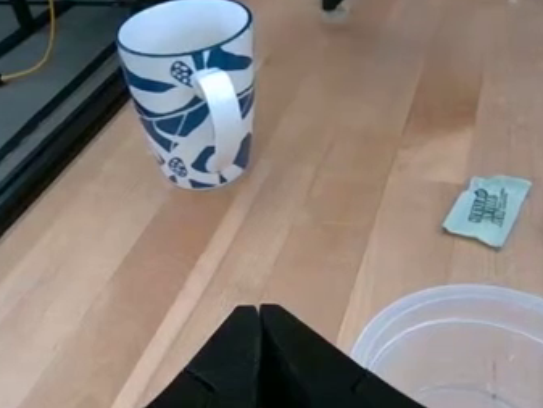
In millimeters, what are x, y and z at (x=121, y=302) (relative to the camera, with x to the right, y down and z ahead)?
(-89, 58, 297)

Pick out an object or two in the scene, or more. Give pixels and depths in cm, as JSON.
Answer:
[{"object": "wide bin", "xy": [518, 365], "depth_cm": 23.8}]

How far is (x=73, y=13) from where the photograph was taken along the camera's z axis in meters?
3.108

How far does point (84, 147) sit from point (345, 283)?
0.250m

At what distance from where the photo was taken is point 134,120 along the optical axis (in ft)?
1.473

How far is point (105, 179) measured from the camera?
1.272 ft

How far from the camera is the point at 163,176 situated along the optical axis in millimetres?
387

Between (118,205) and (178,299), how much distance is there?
0.103 m

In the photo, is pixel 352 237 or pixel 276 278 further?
pixel 352 237

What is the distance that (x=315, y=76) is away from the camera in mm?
484

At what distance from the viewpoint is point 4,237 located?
34.4 cm

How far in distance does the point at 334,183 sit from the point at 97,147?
19.6 centimetres

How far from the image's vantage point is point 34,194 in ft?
1.228

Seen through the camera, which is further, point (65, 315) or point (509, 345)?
point (65, 315)

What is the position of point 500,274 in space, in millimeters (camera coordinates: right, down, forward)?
(124, 39, 302)

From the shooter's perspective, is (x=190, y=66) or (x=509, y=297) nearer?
(x=509, y=297)

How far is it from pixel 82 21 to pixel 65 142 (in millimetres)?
2924

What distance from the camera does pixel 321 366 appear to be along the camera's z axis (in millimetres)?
77
